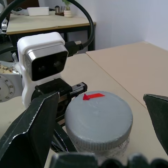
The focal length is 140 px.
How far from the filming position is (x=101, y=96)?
110 mm

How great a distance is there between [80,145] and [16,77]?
17.4 centimetres

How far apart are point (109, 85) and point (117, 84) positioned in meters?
0.027

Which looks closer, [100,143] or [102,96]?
[100,143]

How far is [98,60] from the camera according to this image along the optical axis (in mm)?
623

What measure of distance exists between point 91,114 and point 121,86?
1.235ft

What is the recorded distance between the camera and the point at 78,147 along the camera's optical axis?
8.7 centimetres

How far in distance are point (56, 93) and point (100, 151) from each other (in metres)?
0.045

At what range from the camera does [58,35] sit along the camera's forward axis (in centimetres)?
14.7

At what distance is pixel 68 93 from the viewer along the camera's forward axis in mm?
173

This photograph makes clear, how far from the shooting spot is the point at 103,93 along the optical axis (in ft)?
0.370

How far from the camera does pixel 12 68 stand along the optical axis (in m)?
0.215

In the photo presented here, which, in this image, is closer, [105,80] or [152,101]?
[152,101]

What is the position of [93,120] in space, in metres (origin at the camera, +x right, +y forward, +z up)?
(0.006, 0.088, -0.024)

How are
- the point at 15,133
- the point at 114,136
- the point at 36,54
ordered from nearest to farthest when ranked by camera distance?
the point at 15,133 < the point at 114,136 < the point at 36,54

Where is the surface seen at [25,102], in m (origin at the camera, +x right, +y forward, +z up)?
(-0.073, 0.175, -0.024)

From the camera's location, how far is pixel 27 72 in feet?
0.495

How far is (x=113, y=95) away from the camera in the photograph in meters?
0.108

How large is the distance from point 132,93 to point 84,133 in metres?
0.364

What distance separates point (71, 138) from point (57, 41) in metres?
0.097

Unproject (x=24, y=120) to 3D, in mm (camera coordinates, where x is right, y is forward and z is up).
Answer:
(-27, 63, -17)

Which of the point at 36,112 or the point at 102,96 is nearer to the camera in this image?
the point at 36,112

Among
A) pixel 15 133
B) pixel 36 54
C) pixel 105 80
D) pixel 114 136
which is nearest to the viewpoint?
pixel 15 133
